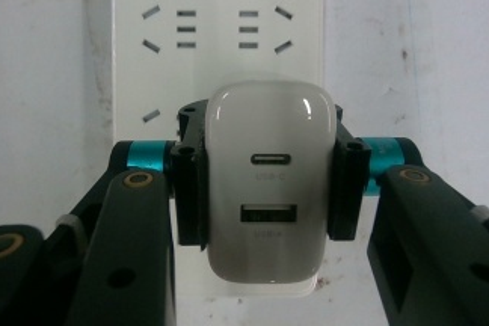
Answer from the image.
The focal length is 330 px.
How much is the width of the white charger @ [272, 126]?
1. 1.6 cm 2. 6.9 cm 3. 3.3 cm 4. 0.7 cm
3. 3.3 cm

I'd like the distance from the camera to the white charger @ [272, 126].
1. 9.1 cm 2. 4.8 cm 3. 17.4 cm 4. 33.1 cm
1. 9.1 cm

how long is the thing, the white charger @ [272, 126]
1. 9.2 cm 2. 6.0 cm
2. 6.0 cm

